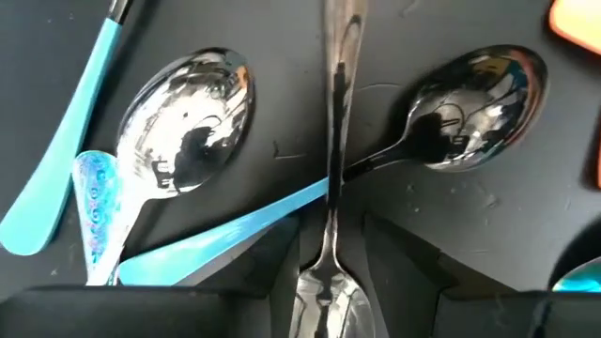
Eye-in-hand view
Using top-left origin pixel coordinates, which of the iridescent spoon at (x=97, y=182) or the thin spoon at (x=184, y=125) has the minimum vertical coordinate?
[1] the iridescent spoon [2] the thin spoon
=> 2
If the teal handle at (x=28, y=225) were shoved straight away from the thin spoon at (x=184, y=125), which way would it slide in the camera's view, left or right?
[1] left [2] right
=> 1
Treated as a south-up map, would the iridescent spoon at (x=97, y=182) lie to the south of the thin spoon at (x=184, y=125)?
[1] no [2] yes
=> 1
If you flipped this picture across its horizontal axis, on which side of the thin spoon at (x=184, y=125) would the teal handle be: left or right?
[1] left [2] right
=> 1
Would a leftward sideways sweep of the gripper, in the camera's view, be the direction that could clip the iridescent spoon at (x=97, y=182)?
[1] yes [2] no
=> 1
